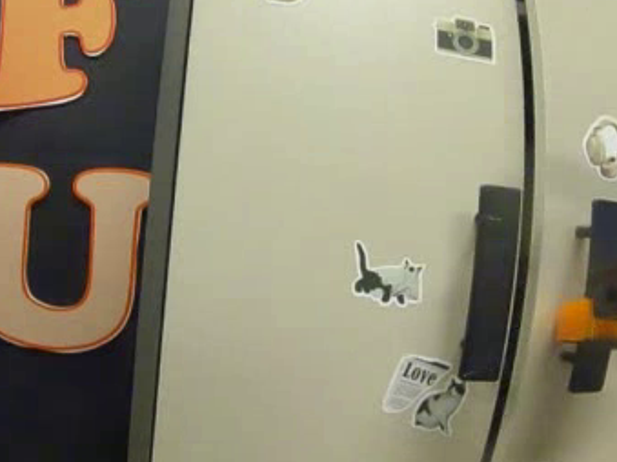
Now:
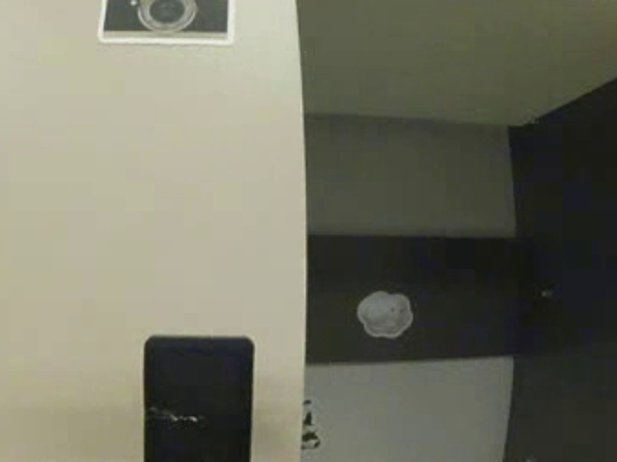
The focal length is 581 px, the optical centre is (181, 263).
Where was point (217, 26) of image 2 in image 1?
[487, 57]
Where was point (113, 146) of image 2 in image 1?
[444, 104]
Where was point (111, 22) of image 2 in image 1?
[440, 44]
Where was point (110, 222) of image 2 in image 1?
[443, 139]
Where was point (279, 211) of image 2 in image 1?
[510, 143]
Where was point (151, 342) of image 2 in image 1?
[484, 185]
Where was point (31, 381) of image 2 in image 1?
[404, 209]
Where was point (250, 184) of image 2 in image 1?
[499, 130]
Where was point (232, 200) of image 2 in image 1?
[492, 136]
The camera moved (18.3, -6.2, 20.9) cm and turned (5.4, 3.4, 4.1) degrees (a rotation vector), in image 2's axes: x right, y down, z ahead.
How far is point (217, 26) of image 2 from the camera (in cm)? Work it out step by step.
Same point in image 1: (487, 57)
Lens distortion: too large to triangulate
Depth by eye ≈ 19.4 cm
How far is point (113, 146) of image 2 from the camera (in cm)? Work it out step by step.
Same point in image 1: (444, 104)
Lens distortion: too large to triangulate
Depth by eye ≈ 19.3 cm
